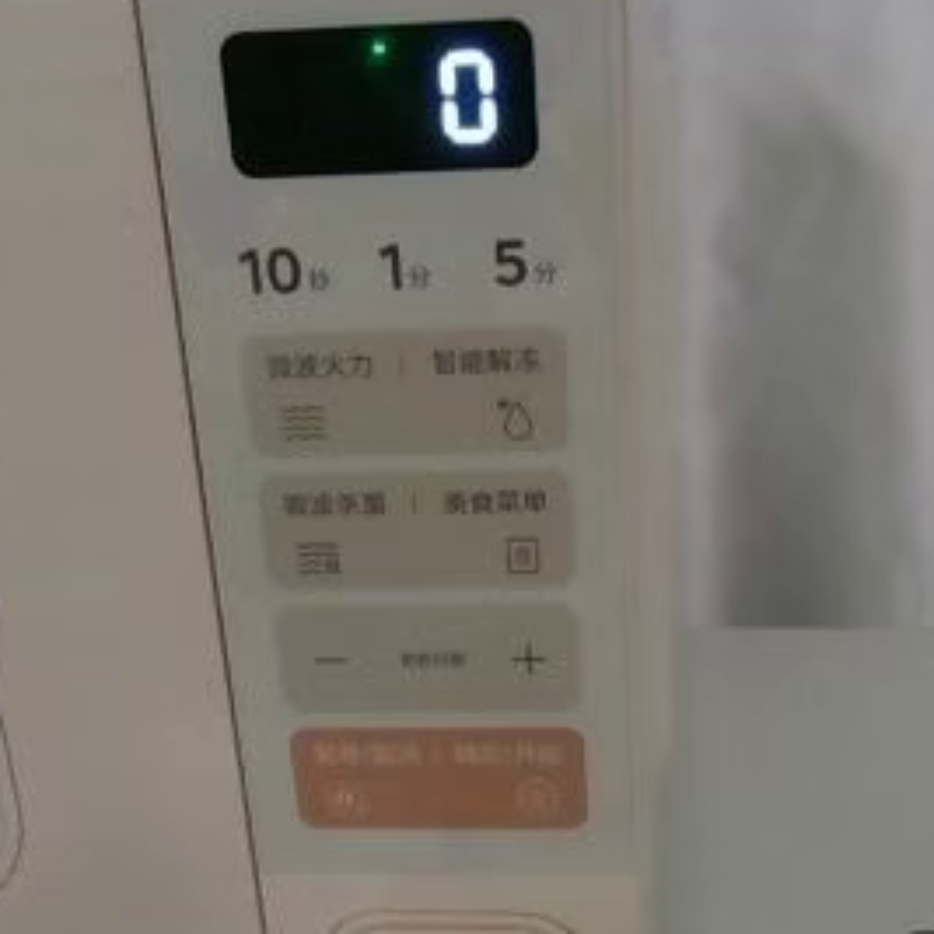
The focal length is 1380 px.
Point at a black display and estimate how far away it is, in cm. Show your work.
Pixel: (351, 96)
Edge pixels: (230, 105), (534, 93)
Span in pixels = √((534 − 230)² + (105 − 93)²) = 304 px
Physical span ≈ 5.1 cm
Depth = focal length × physical span ÷ span in pixels = 1380 × 5.1 ÷ 304 = 23.2 cm
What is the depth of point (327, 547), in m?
0.259
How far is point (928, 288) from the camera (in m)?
0.576
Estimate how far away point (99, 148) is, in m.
0.237
